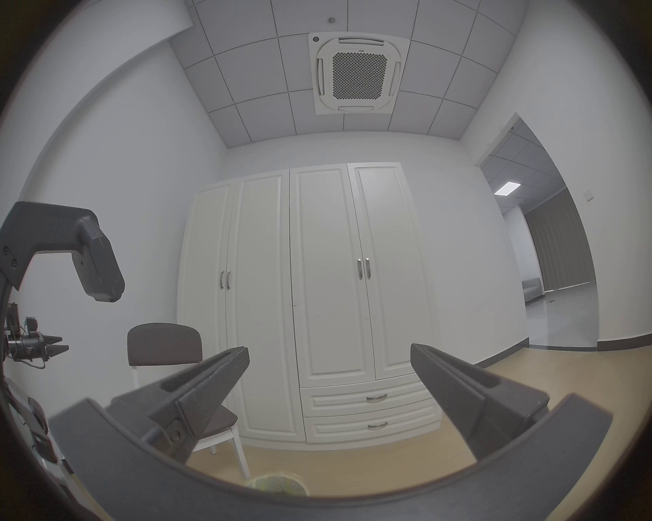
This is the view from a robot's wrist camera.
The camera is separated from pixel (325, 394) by 0.78 meters.
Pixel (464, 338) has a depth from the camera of 1.31 meters.
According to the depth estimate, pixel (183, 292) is 0.93 meters from the camera.
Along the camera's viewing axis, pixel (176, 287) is 1.12 meters out.
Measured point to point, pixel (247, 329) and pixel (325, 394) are 0.54 meters apart.
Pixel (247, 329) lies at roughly 0.88 meters from the camera.
